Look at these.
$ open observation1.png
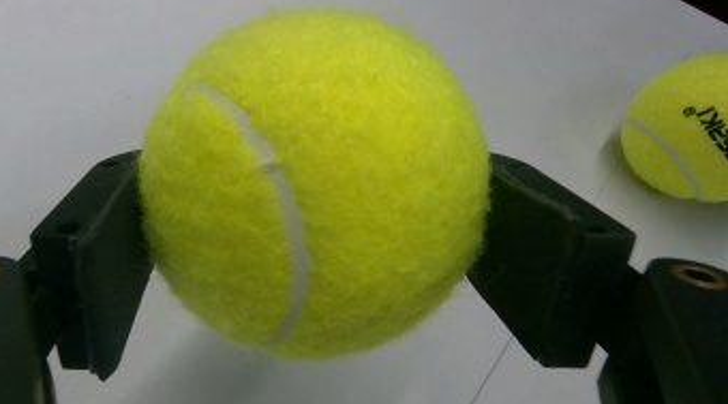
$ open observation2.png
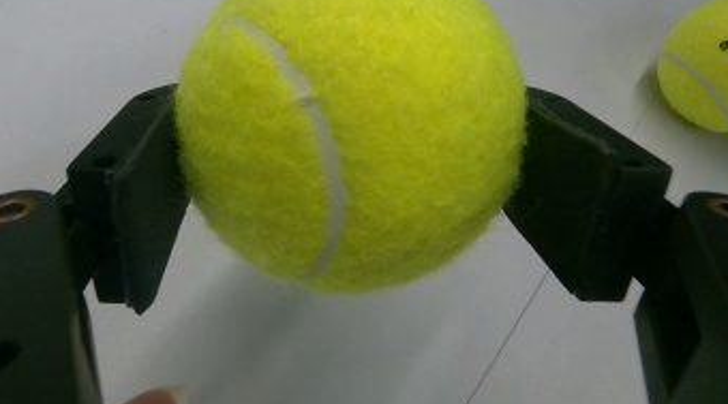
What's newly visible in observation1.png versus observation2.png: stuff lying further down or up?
up

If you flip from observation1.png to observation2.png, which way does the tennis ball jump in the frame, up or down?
up

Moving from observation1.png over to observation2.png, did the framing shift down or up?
down

